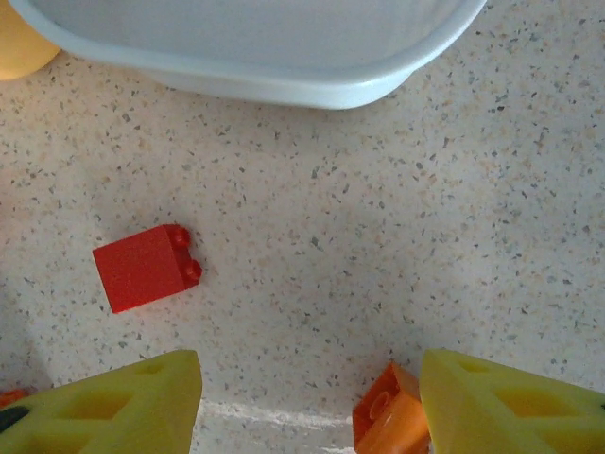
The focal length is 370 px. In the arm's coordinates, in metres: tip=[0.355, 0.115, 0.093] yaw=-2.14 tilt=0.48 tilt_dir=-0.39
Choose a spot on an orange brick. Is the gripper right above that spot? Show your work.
Orange brick: pixel (389, 416)
Where the gripper would land: (324, 307)
Offset right in the picture: about 0.026 m
Offset up in the picture: about -0.037 m
Picture right, in the arm's axes = (cos(yaw), sin(yaw)) = (cos(-2.14), sin(-2.14)) = (-0.539, -0.842)
Picture up, in the arm's axes = (-sin(yaw), cos(yaw)) = (0.842, -0.539)
Move = offset right * picture right + offset up * picture up = 0.026 * (-0.539, -0.842) + (-0.037) * (0.842, -0.539) = (-0.045, -0.002) m
Goal = tip + move = (0.355, 0.115) + (-0.045, -0.002) = (0.310, 0.113) m
Length of the move = sqrt((-0.045)^2 + (-0.002)^2) = 0.045 m
Lined up (within 0.02 m)? 0.045 >= 0.02, so no
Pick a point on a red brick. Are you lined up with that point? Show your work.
Red brick: pixel (145, 268)
Where the gripper would land: (324, 307)
Offset right in the picture: about -0.080 m
Offset up in the picture: about 0.020 m
Picture right, in the arm's axes = (cos(yaw), sin(yaw)) = (cos(-2.14), sin(-2.14)) = (-0.539, -0.842)
Picture up, in the arm's axes = (-sin(yaw), cos(yaw)) = (0.842, -0.539)
Move = offset right * picture right + offset up * picture up = -0.080 * (-0.539, -0.842) + 0.020 * (0.842, -0.539) = (0.060, 0.057) m
Goal = tip + move = (0.355, 0.115) + (0.060, 0.057) = (0.415, 0.172) m
Length of the move = sqrt(0.060^2 + 0.057^2) = 0.083 m
Lined up (within 0.02 m)? 0.083 >= 0.02, so no
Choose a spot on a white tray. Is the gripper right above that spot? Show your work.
White tray: pixel (256, 48)
Where the gripper would land: (324, 307)
Offset right in the picture: about -0.030 m
Offset up in the picture: about 0.122 m
Picture right, in the arm's axes = (cos(yaw), sin(yaw)) = (cos(-2.14), sin(-2.14)) = (-0.539, -0.842)
Picture up, in the arm's axes = (-sin(yaw), cos(yaw)) = (0.842, -0.539)
Move = offset right * picture right + offset up * picture up = -0.030 * (-0.539, -0.842) + 0.122 * (0.842, -0.539) = (0.119, -0.040) m
Goal = tip + move = (0.355, 0.115) + (0.119, -0.040) = (0.474, 0.075) m
Length of the move = sqrt(0.119^2 + (-0.040)^2) = 0.126 m
Lined up (within 0.02 m)? 0.126 >= 0.02, so no
